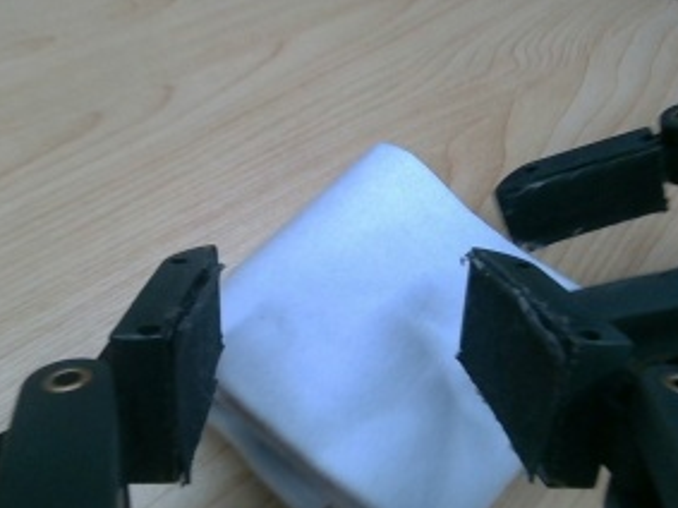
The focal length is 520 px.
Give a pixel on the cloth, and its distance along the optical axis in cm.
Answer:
(360, 331), 10.2 cm

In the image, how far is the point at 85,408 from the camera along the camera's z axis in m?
0.057

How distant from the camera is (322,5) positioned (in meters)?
0.281

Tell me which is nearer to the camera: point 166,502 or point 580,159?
point 166,502

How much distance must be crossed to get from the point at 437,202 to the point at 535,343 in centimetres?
6.0

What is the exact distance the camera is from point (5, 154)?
173mm

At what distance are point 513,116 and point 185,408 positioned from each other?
219 millimetres

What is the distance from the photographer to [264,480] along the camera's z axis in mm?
120

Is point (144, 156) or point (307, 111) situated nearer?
point (144, 156)

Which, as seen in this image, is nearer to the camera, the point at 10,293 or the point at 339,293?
the point at 339,293

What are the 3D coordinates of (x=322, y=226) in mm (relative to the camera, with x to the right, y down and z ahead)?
(-4, -6, 117)

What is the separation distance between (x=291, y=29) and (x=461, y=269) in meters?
0.191

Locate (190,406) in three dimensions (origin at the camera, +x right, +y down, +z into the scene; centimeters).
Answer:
(-2.2, 2.2, 7.5)

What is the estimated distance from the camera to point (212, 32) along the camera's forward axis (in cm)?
24.6

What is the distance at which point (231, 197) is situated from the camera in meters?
0.181

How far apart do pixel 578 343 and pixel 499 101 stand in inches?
8.16

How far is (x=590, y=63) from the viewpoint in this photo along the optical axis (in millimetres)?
294

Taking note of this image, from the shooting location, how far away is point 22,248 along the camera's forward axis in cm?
15.2
